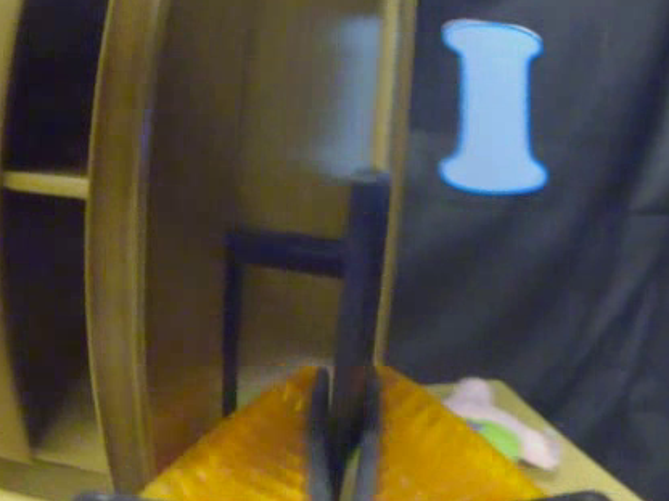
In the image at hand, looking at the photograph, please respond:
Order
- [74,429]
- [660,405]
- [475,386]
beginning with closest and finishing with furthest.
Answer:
[74,429] < [475,386] < [660,405]

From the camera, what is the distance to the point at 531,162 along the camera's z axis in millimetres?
771

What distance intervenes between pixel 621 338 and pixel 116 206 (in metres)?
1.019

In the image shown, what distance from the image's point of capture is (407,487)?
3.43 inches

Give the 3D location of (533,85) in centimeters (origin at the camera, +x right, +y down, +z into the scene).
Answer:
(32.4, -29.2, 74.8)

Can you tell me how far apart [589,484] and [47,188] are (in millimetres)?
629

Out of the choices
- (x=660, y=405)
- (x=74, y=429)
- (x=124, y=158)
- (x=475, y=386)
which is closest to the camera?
(x=124, y=158)

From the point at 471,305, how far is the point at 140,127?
77.6cm

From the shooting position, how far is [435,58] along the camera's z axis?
71.9 centimetres

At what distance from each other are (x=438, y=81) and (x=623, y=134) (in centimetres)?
35.9

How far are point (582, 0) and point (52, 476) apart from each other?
1.083m

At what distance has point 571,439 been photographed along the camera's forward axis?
0.945 m

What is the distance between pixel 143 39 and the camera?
10.5 cm

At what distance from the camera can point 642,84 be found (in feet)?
2.480

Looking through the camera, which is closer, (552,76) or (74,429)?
(74,429)

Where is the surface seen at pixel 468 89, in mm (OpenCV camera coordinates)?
(208, -275, 732)

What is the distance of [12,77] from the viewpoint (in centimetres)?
30.1

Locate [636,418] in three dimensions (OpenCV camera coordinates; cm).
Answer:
(62.1, 43.5, 90.8)

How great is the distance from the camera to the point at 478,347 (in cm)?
85.0

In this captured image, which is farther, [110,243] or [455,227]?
[455,227]

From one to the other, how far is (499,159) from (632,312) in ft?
1.525

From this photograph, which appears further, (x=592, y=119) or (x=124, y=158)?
(x=592, y=119)

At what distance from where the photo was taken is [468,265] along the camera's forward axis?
802 mm
